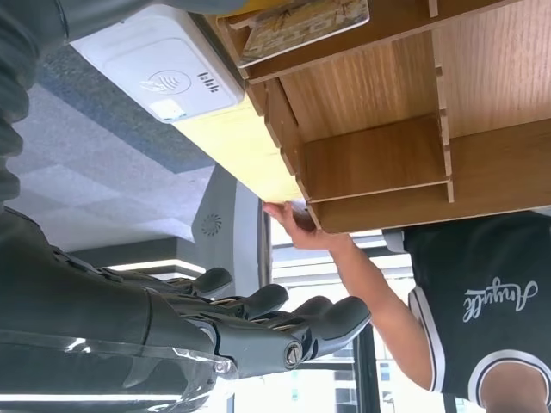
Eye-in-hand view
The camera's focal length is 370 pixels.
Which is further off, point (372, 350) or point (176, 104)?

point (372, 350)

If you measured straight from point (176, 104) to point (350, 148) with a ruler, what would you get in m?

0.15

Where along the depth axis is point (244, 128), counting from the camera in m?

0.40

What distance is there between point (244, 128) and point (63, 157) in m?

2.02

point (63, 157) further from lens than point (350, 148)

Yes.

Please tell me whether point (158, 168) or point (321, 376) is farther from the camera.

point (321, 376)

